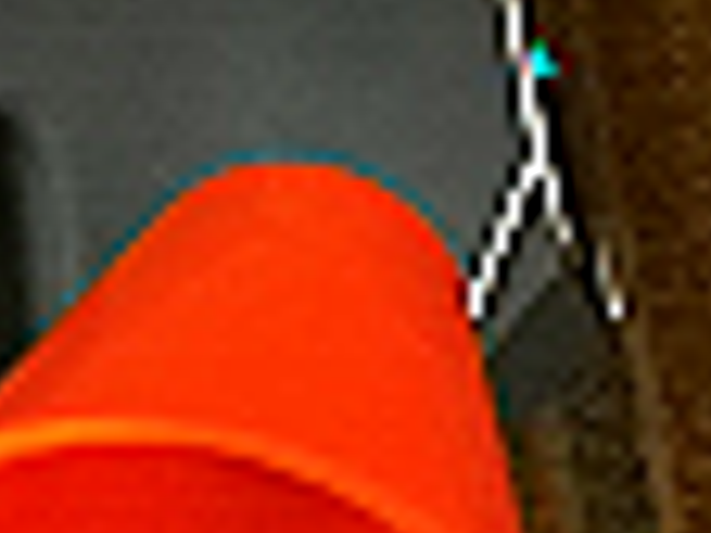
Where along the depth axis is the point at [298, 31], counting from the camera, in centimetres? Use a full sentence.
Answer:
The distance between the lens and the point at [298, 31] is 42.9 cm.
Give me the range from the camera to the point at [285, 323]. I need it in centimetres. Use a full sentence.
Answer:
Looking through the camera, the point at [285, 323] is about 15.0 cm away.
So how far away from us is the orange bowl at [184, 488] in this picture, in centimetres? Use a full sentence.
Answer:
From the lens, the orange bowl at [184, 488] is about 16.8 cm away.
How far is it from the point at [196, 222] over to the orange bowl at [184, 488], in centimetres? Use a full sentence.
Answer:
The point at [196, 222] and the orange bowl at [184, 488] sit about 5.1 cm from each other.
What distance separates the point at [260, 437] from the camera, in centimetres? Use a full sentence.
Answer:
Looking through the camera, the point at [260, 437] is about 11.7 cm away.
What depth does the camera see the point at [539, 209] at, in centimetres? Use a full sentence.
Answer:
From the lens, the point at [539, 209] is about 40.4 cm away.
